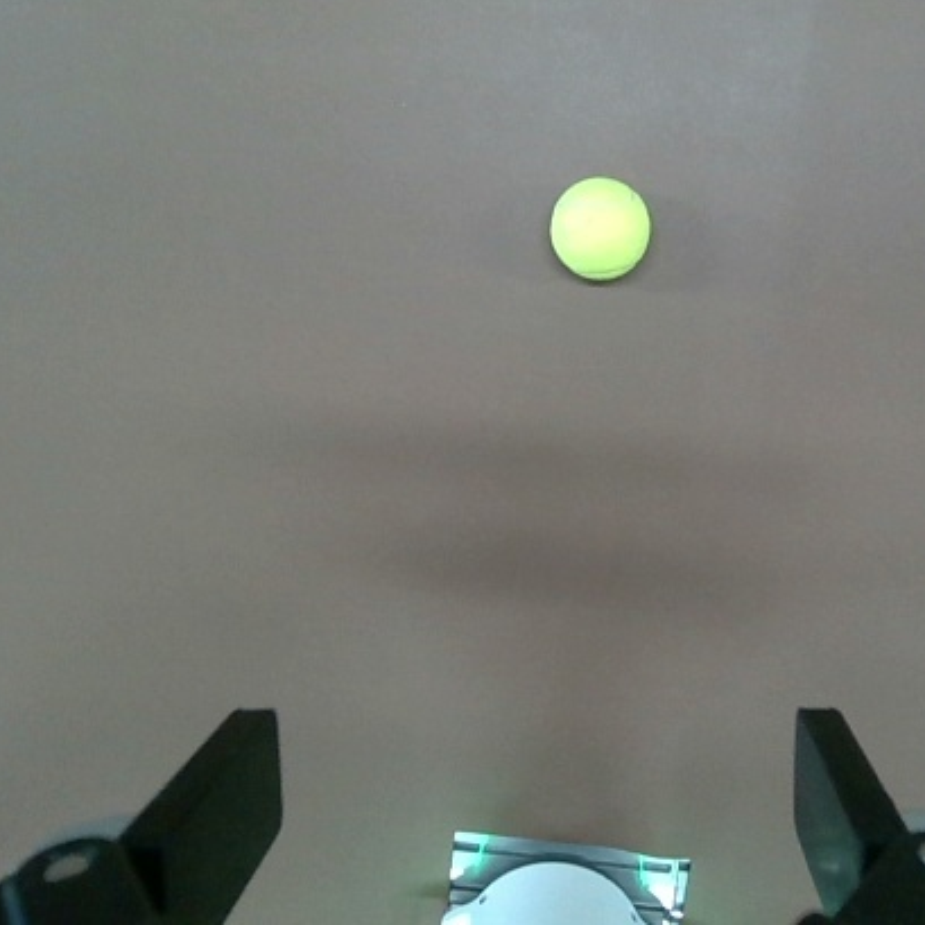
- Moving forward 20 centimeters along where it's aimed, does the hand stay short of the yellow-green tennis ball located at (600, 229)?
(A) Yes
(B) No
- (A) Yes
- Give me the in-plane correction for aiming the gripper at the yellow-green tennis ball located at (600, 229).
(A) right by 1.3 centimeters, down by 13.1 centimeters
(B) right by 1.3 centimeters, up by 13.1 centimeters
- (B) right by 1.3 centimeters, up by 13.1 centimeters
